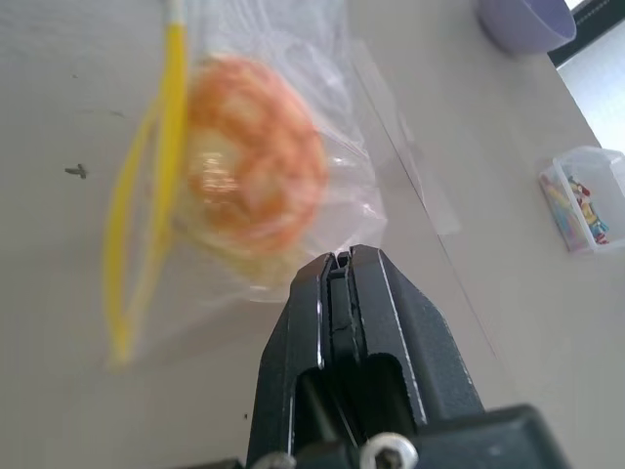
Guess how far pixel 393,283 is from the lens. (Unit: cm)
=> 7.0 cm
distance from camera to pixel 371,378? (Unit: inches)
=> 2.4 in
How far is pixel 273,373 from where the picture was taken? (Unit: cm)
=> 6.4 cm
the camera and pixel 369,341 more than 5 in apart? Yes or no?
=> No
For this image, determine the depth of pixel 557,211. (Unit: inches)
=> 16.3 in
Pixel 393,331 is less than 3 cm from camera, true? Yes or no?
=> No
